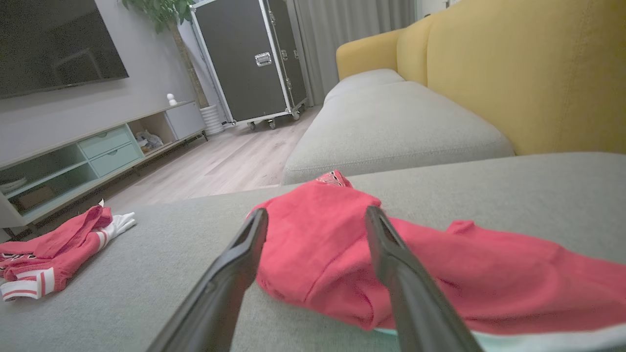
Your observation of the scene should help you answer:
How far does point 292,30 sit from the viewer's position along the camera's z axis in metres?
3.10

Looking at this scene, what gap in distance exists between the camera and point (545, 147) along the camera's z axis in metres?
0.47

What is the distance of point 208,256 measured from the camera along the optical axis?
0.951ft

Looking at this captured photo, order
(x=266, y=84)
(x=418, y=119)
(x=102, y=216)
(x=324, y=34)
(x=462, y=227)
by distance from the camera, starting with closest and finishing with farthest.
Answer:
1. (x=462, y=227)
2. (x=102, y=216)
3. (x=418, y=119)
4. (x=266, y=84)
5. (x=324, y=34)

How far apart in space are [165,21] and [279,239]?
3763 millimetres

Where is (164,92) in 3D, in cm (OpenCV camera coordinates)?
(-176.9, -122.3, 281.9)

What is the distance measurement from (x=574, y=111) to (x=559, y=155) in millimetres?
136

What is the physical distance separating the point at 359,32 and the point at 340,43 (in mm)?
271

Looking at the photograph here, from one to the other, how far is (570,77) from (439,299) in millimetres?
582

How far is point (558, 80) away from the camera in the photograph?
415 mm

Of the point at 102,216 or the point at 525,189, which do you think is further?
the point at 102,216

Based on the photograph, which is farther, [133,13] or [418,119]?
[133,13]

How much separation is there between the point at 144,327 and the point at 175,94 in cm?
346.2

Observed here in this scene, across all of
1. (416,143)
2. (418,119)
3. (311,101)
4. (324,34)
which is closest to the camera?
(416,143)

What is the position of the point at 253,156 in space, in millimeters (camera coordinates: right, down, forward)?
(-489, -317, 1961)

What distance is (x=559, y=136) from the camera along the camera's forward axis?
44.5 centimetres

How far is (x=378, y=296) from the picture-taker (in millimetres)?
161

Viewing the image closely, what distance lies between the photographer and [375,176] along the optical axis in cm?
39.7

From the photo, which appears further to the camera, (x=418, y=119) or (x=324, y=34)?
(x=324, y=34)

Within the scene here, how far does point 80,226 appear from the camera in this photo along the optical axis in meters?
0.38

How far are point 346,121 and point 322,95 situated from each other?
2.96m

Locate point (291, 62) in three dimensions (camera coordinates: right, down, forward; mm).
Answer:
(-255, -1539, 2778)

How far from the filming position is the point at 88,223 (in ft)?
1.28
